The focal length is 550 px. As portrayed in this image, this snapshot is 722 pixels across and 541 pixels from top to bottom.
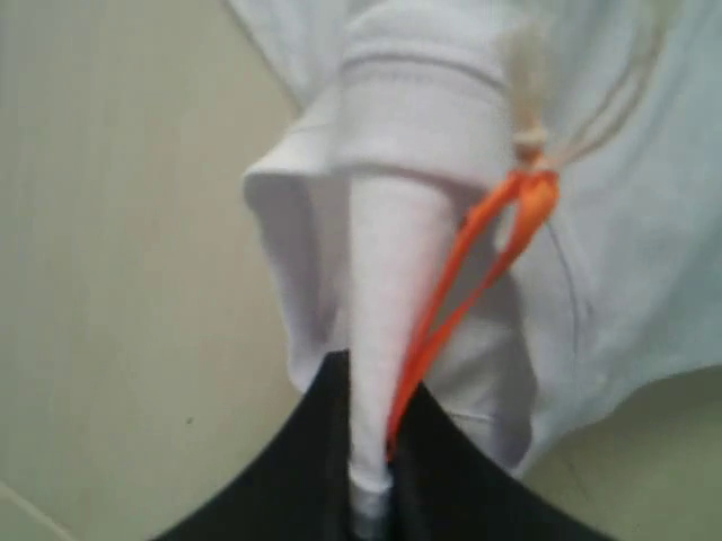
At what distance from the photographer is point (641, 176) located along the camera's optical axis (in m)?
0.24

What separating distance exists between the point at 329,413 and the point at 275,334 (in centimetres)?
25.7

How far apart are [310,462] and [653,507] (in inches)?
10.50

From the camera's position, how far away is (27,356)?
0.43 meters

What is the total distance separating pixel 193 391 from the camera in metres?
0.37

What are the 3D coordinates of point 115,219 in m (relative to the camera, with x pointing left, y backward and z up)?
(0.162, -0.372, 0.018)

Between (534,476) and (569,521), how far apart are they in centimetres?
25.8

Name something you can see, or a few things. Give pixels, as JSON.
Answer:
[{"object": "orange neck tag", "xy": [485, 258]}, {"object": "ribbed collar", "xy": [423, 91]}]

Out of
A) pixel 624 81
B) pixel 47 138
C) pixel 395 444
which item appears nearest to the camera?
pixel 395 444

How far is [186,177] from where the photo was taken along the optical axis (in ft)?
1.13

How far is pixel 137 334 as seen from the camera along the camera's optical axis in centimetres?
38.3

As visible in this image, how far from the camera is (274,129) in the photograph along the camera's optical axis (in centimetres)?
31.6

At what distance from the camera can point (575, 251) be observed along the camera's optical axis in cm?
24.6

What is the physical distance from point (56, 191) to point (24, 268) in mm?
72

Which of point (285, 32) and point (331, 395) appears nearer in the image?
point (331, 395)

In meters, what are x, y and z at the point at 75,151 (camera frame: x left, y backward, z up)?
(0.190, -0.375, 0.063)

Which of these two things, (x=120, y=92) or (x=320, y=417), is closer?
(x=320, y=417)

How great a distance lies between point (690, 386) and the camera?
0.848 feet
